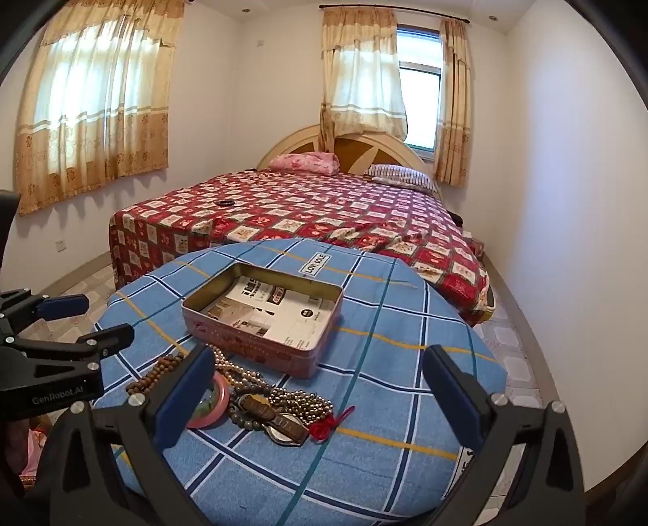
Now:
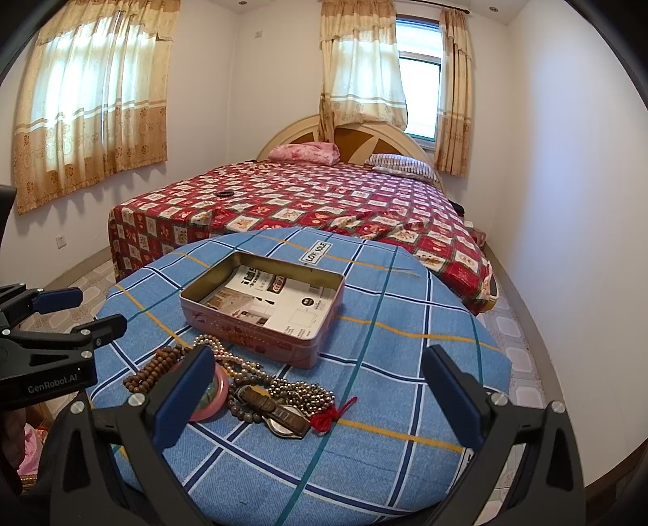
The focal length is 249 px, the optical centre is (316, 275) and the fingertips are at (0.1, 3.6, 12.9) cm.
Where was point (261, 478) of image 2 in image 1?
[261, 483]
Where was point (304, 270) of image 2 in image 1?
[304, 282]
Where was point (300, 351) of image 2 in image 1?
[299, 362]
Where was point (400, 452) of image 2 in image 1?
[396, 459]
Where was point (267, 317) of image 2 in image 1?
[266, 327]
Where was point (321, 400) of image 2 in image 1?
[320, 409]
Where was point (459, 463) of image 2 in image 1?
[454, 469]
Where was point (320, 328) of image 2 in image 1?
[319, 339]
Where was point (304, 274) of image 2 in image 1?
[304, 285]
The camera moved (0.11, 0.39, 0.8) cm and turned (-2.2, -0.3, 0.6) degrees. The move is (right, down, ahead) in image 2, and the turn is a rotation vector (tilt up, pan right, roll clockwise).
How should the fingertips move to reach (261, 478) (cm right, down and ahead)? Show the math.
In image 1: (261, 483)
Lens distortion: too large to triangulate
Depth ~ 15.1 cm
Right of the camera ~ -4.5 cm
Down from the camera ~ 16.8 cm
Offset = (right, down, depth) - fingertips = (-4.5, 16.8, 15.1) - (0.1, 3.6, 12.9) = (-4.6, 13.2, 2.2) cm
Between the fingers? no
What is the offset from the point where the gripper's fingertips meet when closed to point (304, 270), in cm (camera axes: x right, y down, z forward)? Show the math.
In image 1: (304, 282)
Lens distortion: small
Without the rotation = (304, 282) rotated by (2.2, 0.3, -0.6) degrees = (305, 273)
Shift in y = 273 - 270 = 3 px, too small to triangulate
Depth ~ 39.1 cm
Right of the camera = (x - centre x) * depth / focal length = (304 - 316) * 39.1 / 249 = -1.9 cm
Down from the camera = (y - centre y) * depth / focal length = (270 - 275) * 39.1 / 249 = -0.8 cm
Offset = (right, down, depth) - fingertips = (-1.9, -0.8, 39.1) - (0.1, 3.6, 12.9) = (-2.0, -4.4, 26.2) cm
Between the fingers? no
